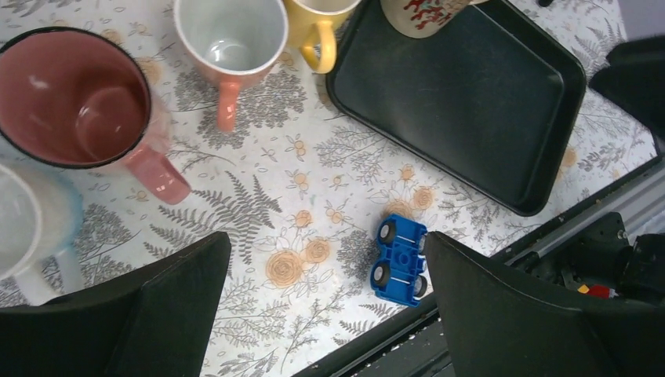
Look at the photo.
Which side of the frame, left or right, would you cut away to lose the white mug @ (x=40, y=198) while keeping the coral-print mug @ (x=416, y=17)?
left

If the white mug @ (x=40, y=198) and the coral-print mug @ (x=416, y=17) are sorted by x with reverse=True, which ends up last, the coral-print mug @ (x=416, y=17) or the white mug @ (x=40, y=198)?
the white mug

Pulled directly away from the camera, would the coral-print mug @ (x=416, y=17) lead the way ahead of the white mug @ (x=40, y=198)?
yes

